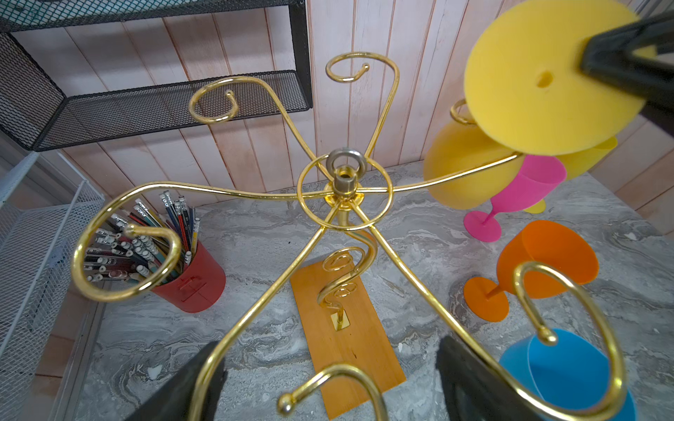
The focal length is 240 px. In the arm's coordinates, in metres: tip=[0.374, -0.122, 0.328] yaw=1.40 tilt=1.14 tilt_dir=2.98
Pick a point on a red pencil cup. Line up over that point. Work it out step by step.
Red pencil cup: pixel (193, 293)
Where the gripper would land: (332, 399)
Gap right in the picture: about -0.216 m
Gap up in the picture: about 0.127 m
Picture right, in the arm's axes = (cos(yaw), sin(yaw)) = (cos(1.40), sin(1.40)) = (0.170, 0.985)
Picture up, in the arm's axes = (-sin(yaw), cos(yaw)) = (-0.985, 0.170)
Move = gap right * picture right + gap up * picture up = -0.216 * (0.170, 0.985) + 0.127 * (-0.985, 0.170) = (-0.162, -0.191) m
Goal = tip + move = (0.374, -0.122) + (-0.162, -0.191) = (0.212, -0.313) m
Length of the move = sqrt((-0.162)^2 + (-0.191)^2) = 0.250 m
Lined up before moving (within 0.02 m)? 0.250 >= 0.02, so no
